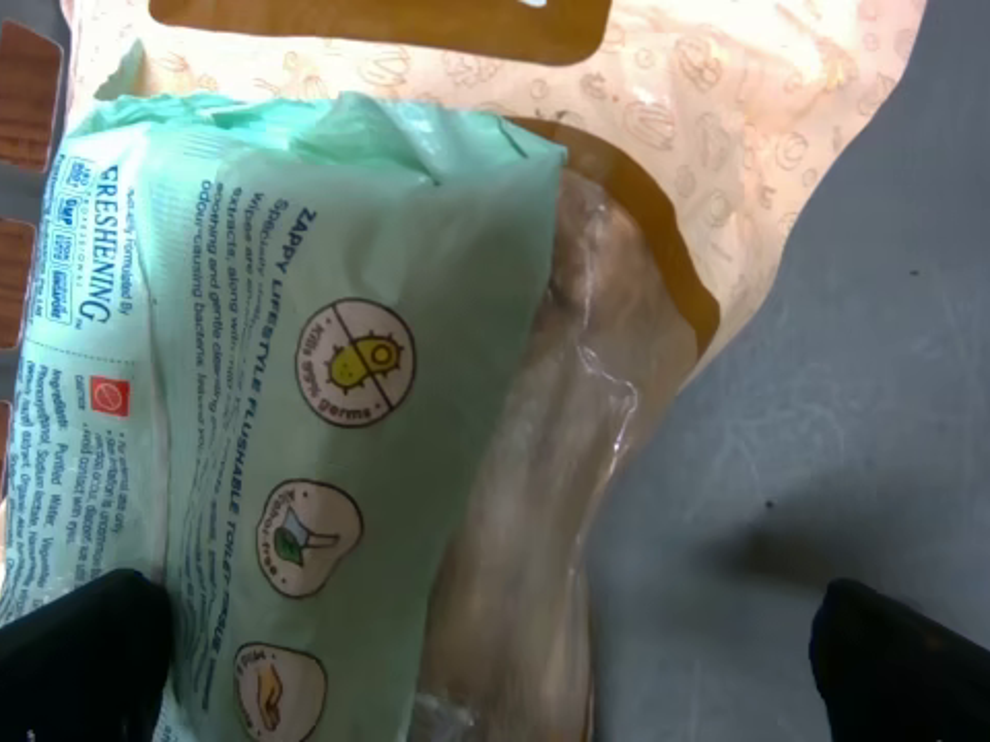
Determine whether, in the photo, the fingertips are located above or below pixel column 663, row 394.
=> below
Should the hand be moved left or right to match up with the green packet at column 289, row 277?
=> left
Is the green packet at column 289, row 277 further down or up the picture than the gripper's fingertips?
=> up
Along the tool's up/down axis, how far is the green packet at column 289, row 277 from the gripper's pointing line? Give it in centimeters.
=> up 5.0
